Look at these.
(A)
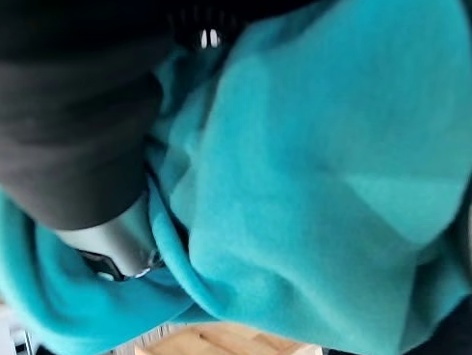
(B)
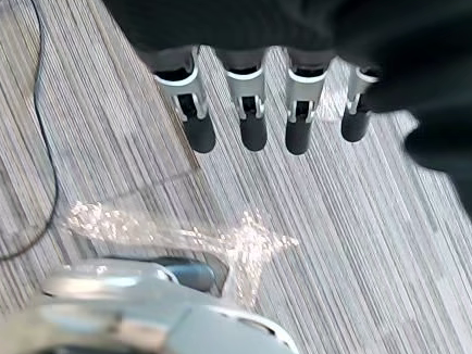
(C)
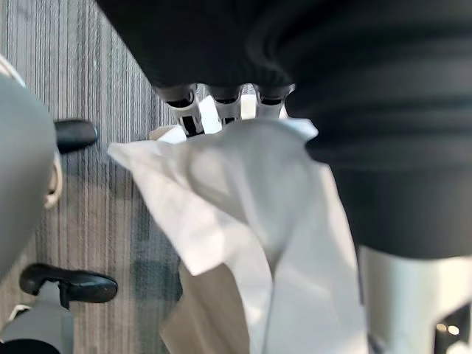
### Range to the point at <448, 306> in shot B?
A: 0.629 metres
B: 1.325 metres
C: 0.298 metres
A

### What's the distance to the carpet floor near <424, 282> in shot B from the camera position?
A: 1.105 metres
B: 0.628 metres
B

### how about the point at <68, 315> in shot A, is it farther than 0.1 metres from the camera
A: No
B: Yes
A

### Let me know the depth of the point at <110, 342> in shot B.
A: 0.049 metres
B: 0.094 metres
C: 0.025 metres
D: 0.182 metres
D

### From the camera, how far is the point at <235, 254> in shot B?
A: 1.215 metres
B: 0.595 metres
B

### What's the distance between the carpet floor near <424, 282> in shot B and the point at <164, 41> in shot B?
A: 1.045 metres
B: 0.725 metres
B

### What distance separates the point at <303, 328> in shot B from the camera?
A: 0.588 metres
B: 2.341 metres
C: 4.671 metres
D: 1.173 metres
A

